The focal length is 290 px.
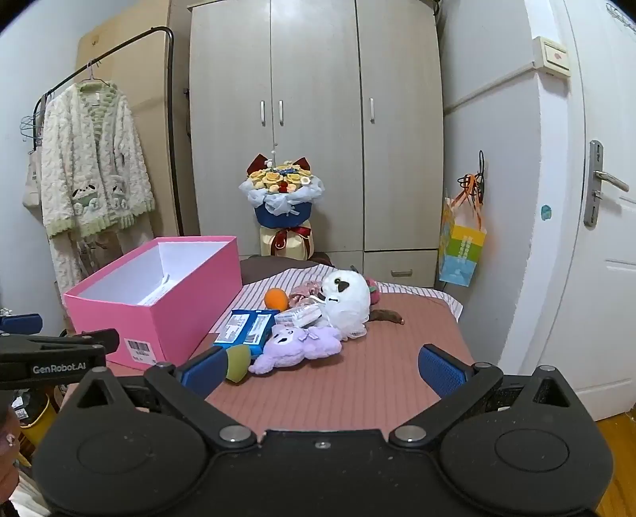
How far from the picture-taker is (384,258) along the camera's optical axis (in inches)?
49.71

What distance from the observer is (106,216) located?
0.917 metres

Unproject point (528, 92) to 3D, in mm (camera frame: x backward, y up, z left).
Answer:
(-463, 448, -488)

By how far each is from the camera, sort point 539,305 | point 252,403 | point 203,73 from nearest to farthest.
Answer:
point 252,403 → point 539,305 → point 203,73

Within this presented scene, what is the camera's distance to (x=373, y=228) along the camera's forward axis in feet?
3.951

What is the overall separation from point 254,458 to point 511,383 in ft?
0.258

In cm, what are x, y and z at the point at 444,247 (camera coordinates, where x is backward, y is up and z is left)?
(-89.6, 10.9, -39.1)

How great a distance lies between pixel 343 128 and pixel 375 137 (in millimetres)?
131

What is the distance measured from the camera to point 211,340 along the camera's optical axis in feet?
1.393

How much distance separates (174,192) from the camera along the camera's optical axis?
2.979 ft

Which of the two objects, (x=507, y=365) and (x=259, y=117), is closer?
(x=507, y=365)

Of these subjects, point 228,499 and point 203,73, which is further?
point 203,73

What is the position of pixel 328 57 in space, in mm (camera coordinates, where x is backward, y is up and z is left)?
(-912, 872, -24)

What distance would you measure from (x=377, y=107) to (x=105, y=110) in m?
1.126

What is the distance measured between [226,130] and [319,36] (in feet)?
1.775

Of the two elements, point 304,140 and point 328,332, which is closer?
point 328,332

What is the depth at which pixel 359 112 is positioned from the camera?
1011mm

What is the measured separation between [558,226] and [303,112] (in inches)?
37.39

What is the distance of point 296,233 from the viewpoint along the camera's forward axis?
3.292ft

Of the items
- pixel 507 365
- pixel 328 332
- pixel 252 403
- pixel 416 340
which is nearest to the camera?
pixel 252 403

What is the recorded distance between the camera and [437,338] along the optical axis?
0.427 meters

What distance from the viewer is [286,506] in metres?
0.039

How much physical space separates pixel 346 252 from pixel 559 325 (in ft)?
2.852
